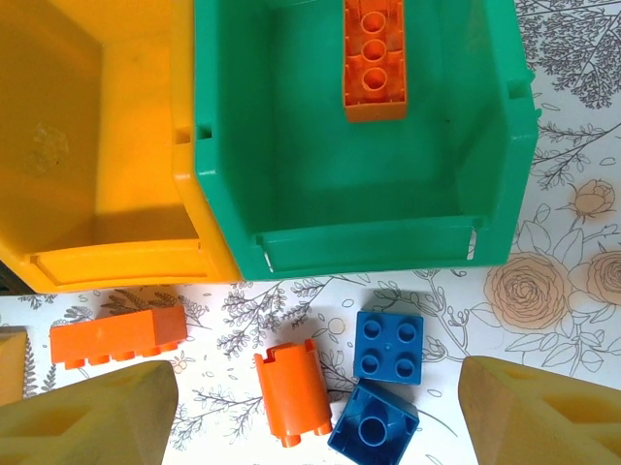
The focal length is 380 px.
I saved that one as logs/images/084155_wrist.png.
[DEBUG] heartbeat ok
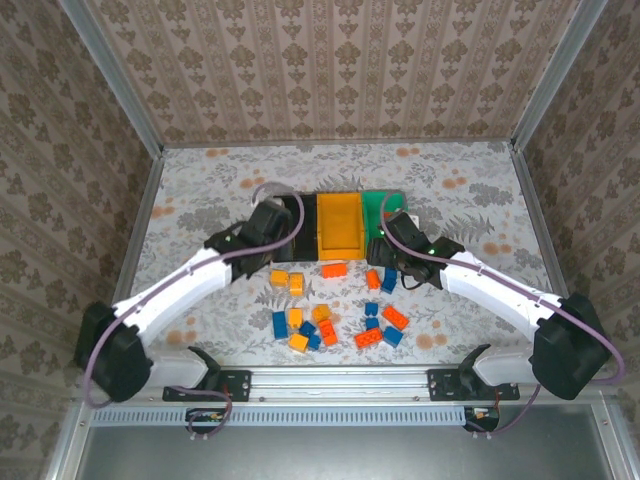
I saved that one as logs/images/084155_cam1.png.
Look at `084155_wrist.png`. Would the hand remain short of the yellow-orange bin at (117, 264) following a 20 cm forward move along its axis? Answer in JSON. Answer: {"result": false}
